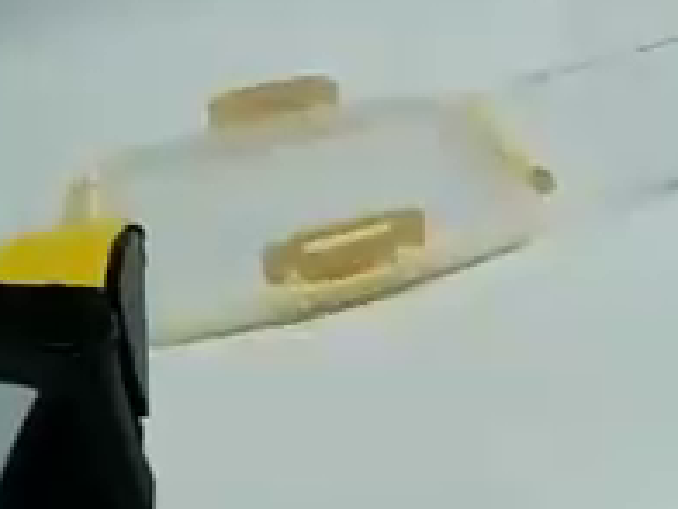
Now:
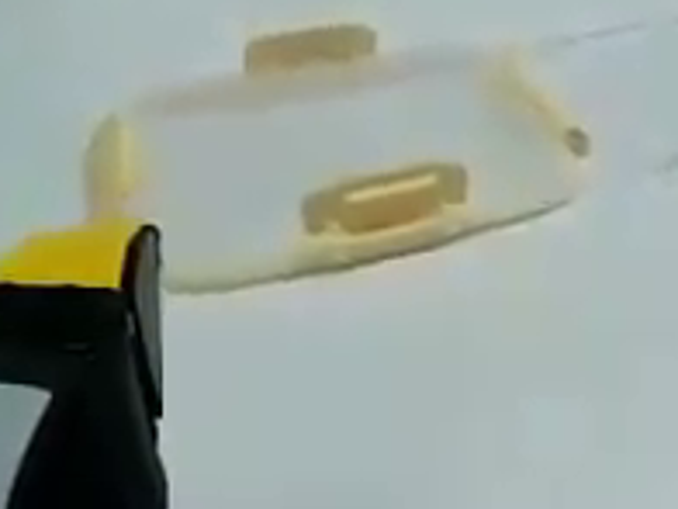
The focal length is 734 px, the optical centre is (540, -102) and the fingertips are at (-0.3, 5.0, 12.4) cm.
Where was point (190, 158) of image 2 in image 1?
[158, 214]
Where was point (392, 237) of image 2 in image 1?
[352, 284]
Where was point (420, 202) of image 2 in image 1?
[376, 248]
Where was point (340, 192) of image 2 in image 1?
[299, 242]
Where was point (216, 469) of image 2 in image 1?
out of view
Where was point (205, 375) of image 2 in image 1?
[181, 426]
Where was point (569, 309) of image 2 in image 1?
[531, 347]
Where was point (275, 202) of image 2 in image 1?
[237, 254]
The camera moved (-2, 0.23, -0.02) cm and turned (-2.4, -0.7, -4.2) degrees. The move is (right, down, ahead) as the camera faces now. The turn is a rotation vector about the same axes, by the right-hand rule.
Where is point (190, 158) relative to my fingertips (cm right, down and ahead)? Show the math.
In image 1: (158, 214)
Lens distortion: too large to triangulate
Depth ≈ 26.0 cm
Right of the camera ≈ -14.2 cm
Down from the camera ≈ 10.5 cm
From the fingertips = (right, down, depth) - fingertips = (-14.2, 10.5, 26.0) - (-0.3, 5.0, 12.4) = (-13.9, 5.5, 13.6) cm
Between the fingers? no
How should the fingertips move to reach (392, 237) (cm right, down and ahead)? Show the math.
In image 1: (352, 284)
Lens distortion: too large to triangulate
Depth ≈ 23.6 cm
Right of the camera ≈ -5.2 cm
Down from the camera ≈ 11.9 cm
From the fingertips = (right, down, depth) - fingertips = (-5.2, 11.9, 23.6) - (-0.3, 5.0, 12.4) = (-4.9, 6.9, 11.2) cm
Between the fingers? no
